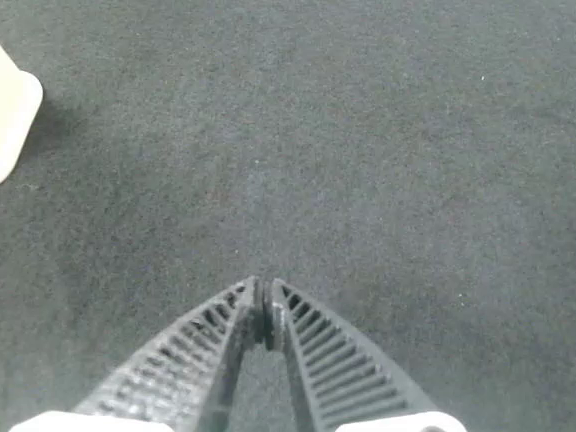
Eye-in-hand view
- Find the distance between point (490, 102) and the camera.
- 19.9 centimeters, roughly.
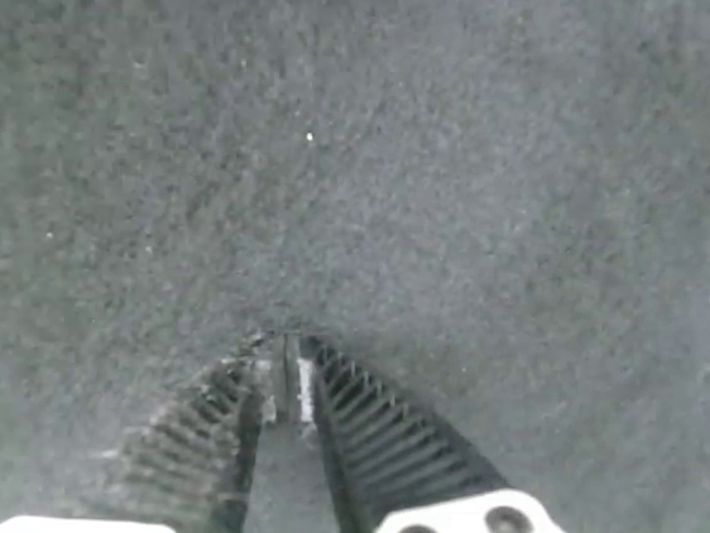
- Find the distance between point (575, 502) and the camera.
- 15.0 centimeters, roughly.
